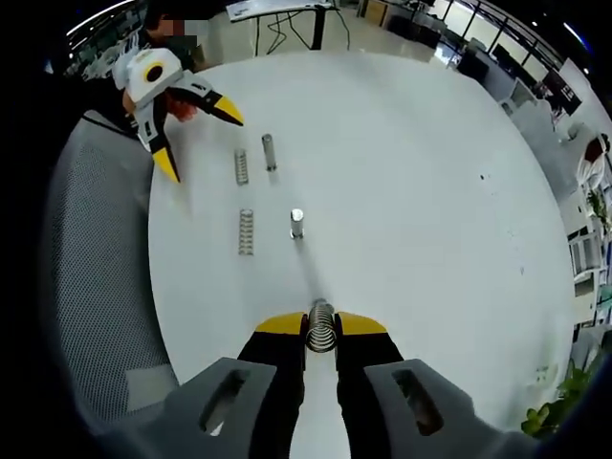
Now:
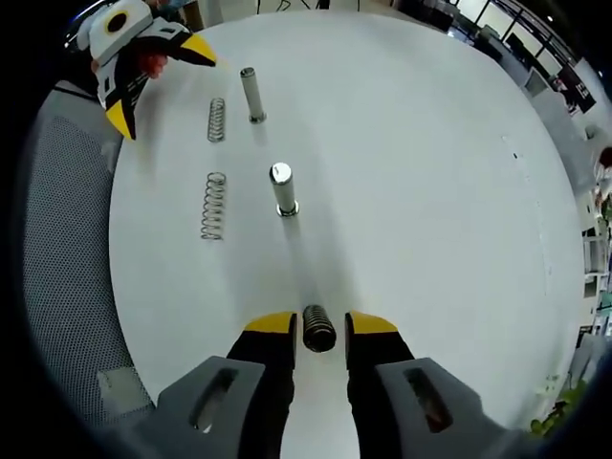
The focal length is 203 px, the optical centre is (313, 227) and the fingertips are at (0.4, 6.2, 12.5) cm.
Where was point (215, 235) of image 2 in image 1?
[248, 251]
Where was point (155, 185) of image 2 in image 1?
[192, 219]
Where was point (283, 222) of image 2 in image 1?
[295, 243]
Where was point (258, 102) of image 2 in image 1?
[273, 156]
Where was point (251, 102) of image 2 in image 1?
[269, 157]
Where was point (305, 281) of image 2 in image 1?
[312, 285]
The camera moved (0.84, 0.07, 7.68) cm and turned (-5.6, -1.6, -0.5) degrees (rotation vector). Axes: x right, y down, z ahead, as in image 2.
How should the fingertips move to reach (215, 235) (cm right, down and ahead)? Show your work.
Same point in image 1: (248, 251)
Lens distortion: too large to triangulate
Estimated depth ≈ 14.5 cm
Right of the camera ≈ -7.6 cm
Down from the camera ≈ 0.6 cm
From the fingertips = (right, down, depth) − fingertips = (-7.6, 0.6, 14.5) − (0.4, 6.2, 12.5) = (-8.0, -5.6, 2.0) cm
Is that point where the fingertips would close? no
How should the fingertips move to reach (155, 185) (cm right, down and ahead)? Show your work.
Same point in image 1: (192, 219)
Lens distortion: too large to triangulate
Estimated depth ≈ 15.3 cm
Right of the camera ≈ -15.6 cm
Down from the camera ≈ -4.1 cm
From the fingertips = (right, down, depth) − fingertips = (-15.6, -4.1, 15.3) − (0.4, 6.2, 12.5) = (-16.0, -10.3, 2.8) cm
Is that point where the fingertips would close? no
